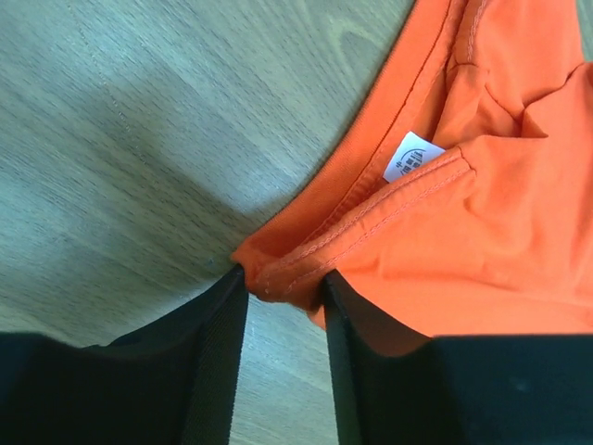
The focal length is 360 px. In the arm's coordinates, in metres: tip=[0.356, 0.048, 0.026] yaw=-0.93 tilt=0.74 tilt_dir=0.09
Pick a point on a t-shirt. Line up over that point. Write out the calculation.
T-shirt: pixel (473, 245)
Going straight down, the gripper lands at: (283, 272)
Error right in the picture ≈ 0.108 m
Error up in the picture ≈ -0.003 m
Picture right, in the arm's axes = (cos(yaw), sin(yaw)) = (cos(-0.93), sin(-0.93)) = (0.598, -0.802)
Picture up, in the arm's axes = (-sin(yaw), cos(yaw)) = (0.802, 0.598)
Move = error right · picture right + error up · picture up = 0.108 · (0.598, -0.802) + (-0.003) · (0.802, 0.598) = (0.062, -0.088) m
Goal = tip + move = (0.356, 0.048) + (0.062, -0.088) = (0.418, -0.040) m
Length of the move = √(0.062² + (-0.088)²) = 0.108 m
Already lined up (within 0.02 m)? 0.108 ≥ 0.02, so no
